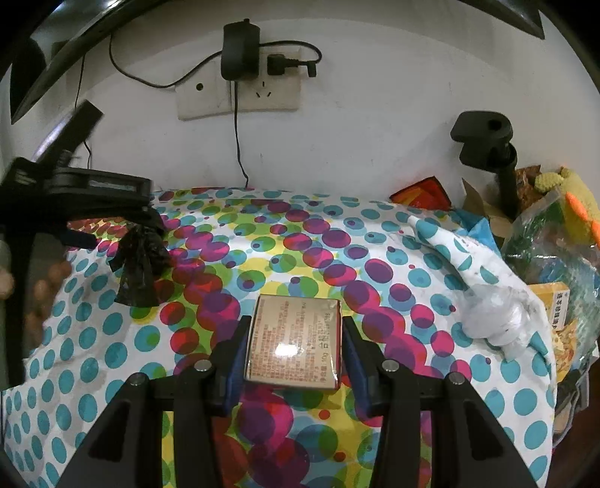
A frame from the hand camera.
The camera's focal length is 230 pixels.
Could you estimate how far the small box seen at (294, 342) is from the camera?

That's 9.5 cm.

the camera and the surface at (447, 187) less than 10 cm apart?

no

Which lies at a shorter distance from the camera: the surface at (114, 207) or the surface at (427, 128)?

Looks like the surface at (114, 207).

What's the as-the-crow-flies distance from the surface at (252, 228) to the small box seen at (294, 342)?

The distance is about 17.5 cm.

